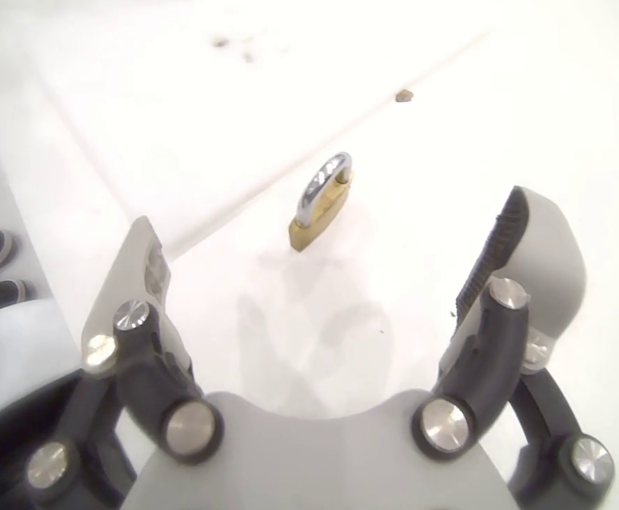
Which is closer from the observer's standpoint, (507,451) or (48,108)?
(507,451)

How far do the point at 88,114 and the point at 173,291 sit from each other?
132 mm

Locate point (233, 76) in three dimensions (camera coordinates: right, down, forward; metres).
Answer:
(-0.053, -0.122, 0.217)

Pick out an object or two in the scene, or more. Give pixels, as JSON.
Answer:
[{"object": "brass padlock", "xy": [322, 204]}]

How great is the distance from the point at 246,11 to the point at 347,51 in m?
0.09

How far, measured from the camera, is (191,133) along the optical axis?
0.21 m

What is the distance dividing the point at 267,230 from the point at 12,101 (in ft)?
0.65

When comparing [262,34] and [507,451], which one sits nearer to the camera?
[507,451]

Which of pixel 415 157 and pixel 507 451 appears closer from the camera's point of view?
pixel 507 451

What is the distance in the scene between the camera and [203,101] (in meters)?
0.21

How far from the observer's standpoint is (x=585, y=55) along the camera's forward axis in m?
0.23

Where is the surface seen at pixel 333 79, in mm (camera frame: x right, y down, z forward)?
(16, -122, 218)

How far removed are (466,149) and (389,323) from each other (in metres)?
0.12

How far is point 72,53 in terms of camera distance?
0.22 m

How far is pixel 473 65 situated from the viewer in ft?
0.74

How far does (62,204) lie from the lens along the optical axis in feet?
0.65

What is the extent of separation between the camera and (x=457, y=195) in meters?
0.20

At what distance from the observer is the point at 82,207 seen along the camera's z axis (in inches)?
7.78
